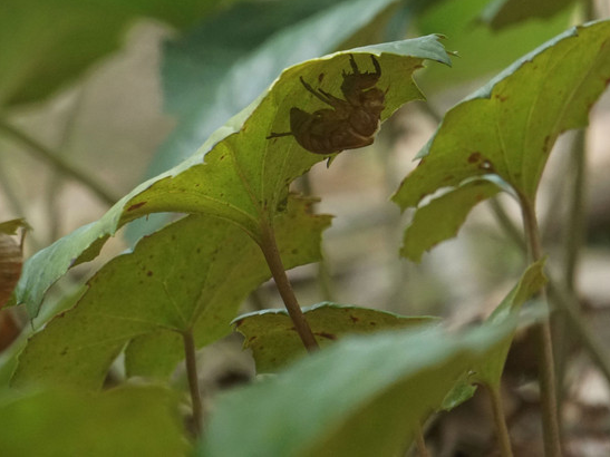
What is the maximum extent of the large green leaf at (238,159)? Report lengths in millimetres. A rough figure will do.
135 mm.
